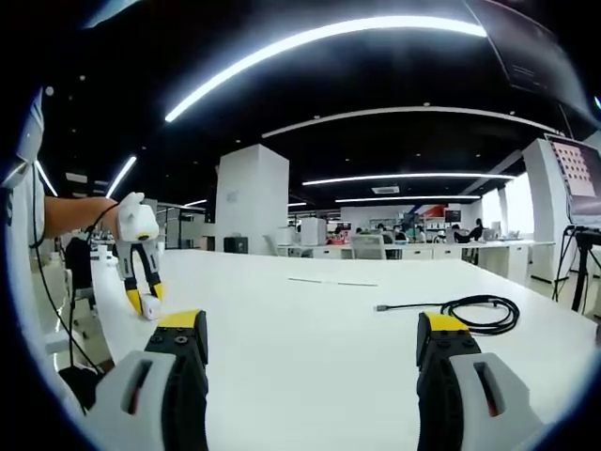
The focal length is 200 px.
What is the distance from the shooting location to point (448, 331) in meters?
0.072

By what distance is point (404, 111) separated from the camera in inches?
92.75

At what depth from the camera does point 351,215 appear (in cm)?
588.2

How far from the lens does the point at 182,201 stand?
17.399ft

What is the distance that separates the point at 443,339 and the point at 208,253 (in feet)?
5.680

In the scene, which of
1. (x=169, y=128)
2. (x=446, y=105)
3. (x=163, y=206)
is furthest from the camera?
(x=163, y=206)

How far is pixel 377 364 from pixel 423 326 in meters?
0.129

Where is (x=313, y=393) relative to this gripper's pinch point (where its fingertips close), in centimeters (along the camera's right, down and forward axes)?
(-0.9, 9.7, 1.0)

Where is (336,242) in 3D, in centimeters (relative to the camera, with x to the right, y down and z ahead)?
(43.6, 23.2, 335.4)

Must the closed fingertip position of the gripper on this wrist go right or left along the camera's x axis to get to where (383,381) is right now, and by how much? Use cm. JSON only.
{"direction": "right", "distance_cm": 6.1}

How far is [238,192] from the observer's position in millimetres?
3535

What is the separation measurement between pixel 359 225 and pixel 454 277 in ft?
17.531

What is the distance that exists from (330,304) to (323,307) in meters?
0.023

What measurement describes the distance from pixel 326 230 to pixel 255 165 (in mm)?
1752

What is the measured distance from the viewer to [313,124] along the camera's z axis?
3.083 metres

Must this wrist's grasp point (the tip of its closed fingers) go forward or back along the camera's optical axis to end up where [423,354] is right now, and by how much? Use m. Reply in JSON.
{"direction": "back", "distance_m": 0.056}

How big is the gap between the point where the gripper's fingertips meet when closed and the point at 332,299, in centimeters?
33.6

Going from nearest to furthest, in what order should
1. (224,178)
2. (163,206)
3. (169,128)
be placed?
1. (169,128)
2. (224,178)
3. (163,206)

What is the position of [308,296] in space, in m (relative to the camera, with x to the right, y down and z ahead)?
(-0.006, 0.165, 0.468)

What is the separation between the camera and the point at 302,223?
3.004 meters

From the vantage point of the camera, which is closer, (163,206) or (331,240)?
(331,240)

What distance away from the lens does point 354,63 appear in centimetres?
167.9

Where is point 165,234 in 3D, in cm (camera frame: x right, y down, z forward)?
(-490.0, 17.4, 538.2)

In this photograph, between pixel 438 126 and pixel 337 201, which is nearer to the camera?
pixel 438 126

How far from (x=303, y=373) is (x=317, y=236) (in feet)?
8.964

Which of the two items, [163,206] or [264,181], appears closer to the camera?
[264,181]

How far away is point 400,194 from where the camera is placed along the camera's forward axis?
17.375 ft
